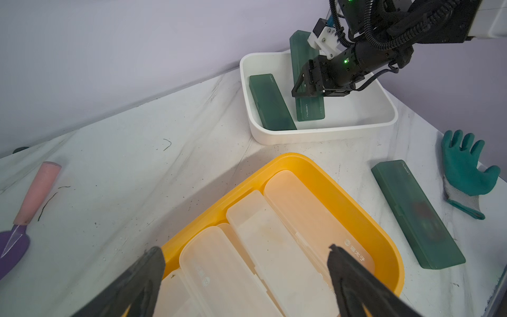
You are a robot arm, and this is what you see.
Prompt: To extend this photo's scene beyond the gripper, continuing away from the pink handle, should I add canvas on the right or left edge? Return JSON.
Response: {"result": "right"}

Prompt: If the camera were level and pointing due south, would the yellow tray at column 351, row 215 be toward the east or west? Return JSON.
Response: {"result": "west"}

Prompt: To close the sideways distance to the pink handle, should the arm shift left or right as seen by the wrist camera? Return JSON.
Response: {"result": "left"}

